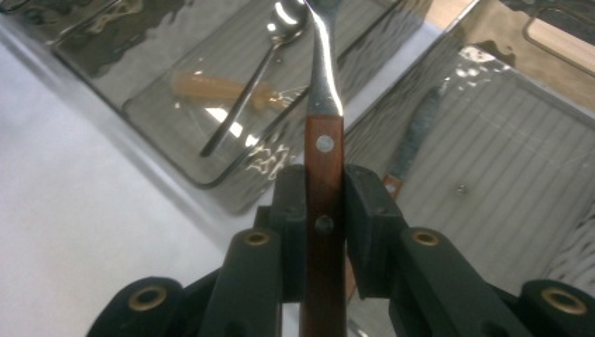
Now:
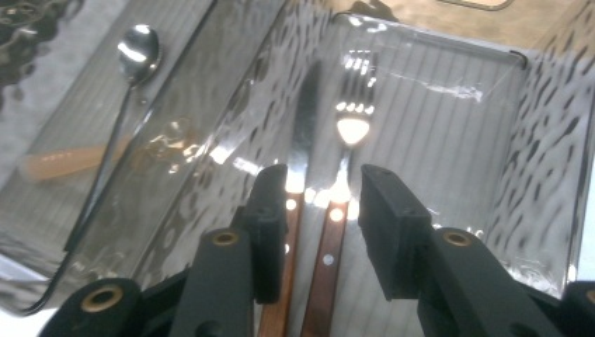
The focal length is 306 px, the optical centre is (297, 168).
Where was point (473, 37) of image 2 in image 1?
[584, 106]
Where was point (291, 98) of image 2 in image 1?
[409, 100]
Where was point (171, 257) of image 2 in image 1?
hidden
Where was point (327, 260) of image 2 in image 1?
hidden
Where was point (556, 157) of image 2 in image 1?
out of view
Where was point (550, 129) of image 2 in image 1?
out of view
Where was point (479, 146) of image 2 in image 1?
[558, 200]
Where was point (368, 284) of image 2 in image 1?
hidden
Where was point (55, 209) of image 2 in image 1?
[182, 122]
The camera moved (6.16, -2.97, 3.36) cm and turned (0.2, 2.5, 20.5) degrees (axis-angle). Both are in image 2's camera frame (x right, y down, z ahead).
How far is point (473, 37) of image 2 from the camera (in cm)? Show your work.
Match in image 1: (584, 106)
Lens distortion: small
Corrected for the turn = (584, 106) rotated by (-0.2, -2.5, -20.5) degrees = (522, 19)
Disparity in x = 522 - 473 = 49 px
Pixels from centre = 522 - 297 = 225 px
Depth = (focal length × move right - pixels from centre × move ahead) / disparity = (306 × 6.16 - 225 × 3.36) / 49 = (1884.96 - 756) / 49 = 1128.96 / 49 = 23.0 cm
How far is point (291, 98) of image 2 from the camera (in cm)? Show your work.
Match in image 1: (409, 100)
Lens distortion: small
Corrected for the turn = (409, 100) rotated by (-0.2, -2.5, -20.5) degrees = (364, 70)
Disparity in x = 364 - 291 = 73 px
Pixels from centre = 364 - 297 = 67 px
Depth = (focal length × move right - pixels from centre × move ahead) / disparity = (306 × 6.16 - 67 × 3.36) / 73 = (1884.96 - 225.12) / 73 = 1659.84 / 73 = 22.7 cm
